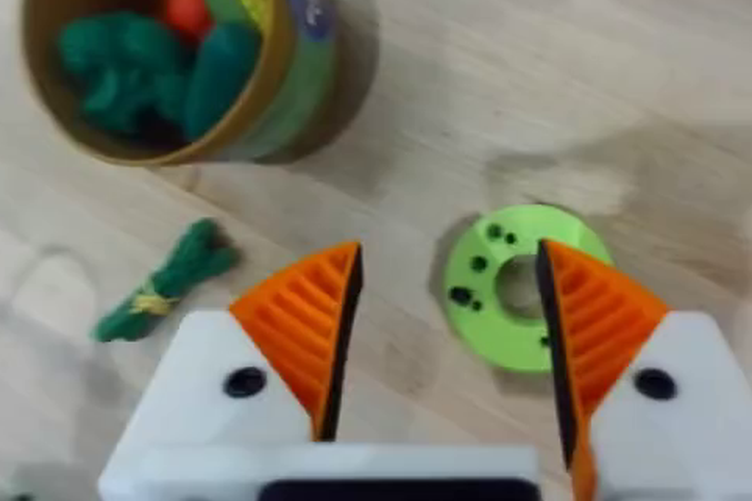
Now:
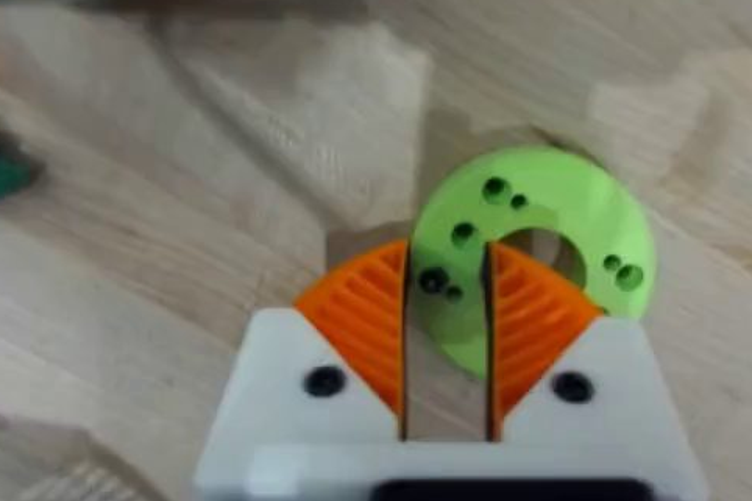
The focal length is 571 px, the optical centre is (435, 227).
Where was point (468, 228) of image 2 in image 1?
[480, 259]
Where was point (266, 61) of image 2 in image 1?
[359, 176]
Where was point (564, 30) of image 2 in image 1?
[531, 131]
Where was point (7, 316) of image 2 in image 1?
hidden
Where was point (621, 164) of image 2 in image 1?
[587, 210]
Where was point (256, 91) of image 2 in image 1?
[354, 194]
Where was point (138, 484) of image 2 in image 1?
hidden
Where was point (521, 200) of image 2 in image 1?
[512, 237]
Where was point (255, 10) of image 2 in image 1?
[351, 149]
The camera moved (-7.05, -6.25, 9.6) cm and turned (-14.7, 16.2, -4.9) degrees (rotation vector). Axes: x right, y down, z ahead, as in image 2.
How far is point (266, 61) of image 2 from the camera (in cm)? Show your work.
Match in image 1: (359, 176)
Lens distortion: small
With the camera's turn undone = (359, 176) rotated by (14.7, -16.2, 4.9) degrees = (184, -6)
Parallax in x = 184 - 266 = -82 px
Pixels from centre = 184 - 435 = -251 px
Depth = (focal length * move right - pixels from centre * move ahead) / parallax = (571 * (-7.05) - (-251) * 9.6) / (-82) = (-4025.55 - (-2409.6)) / (-82) = -1615.95 / (-82) = 19.7 cm
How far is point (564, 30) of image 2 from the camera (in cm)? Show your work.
Match in image 1: (531, 131)
Lens distortion: small
With the camera's turn undone = (531, 131) rotated by (14.7, -16.2, 4.9) degrees = (384, -27)
Parallax in x = 384 - 564 = -180 px
Pixels from centre = 384 - 435 = -51 px
Depth = (focal length * move right - pixels from centre * move ahead) / parallax = (571 * (-7.05) - (-51) * 9.6) / (-180) = (-4025.55 - (-489.6)) / (-180) = -3535.95 / (-180) = 19.6 cm
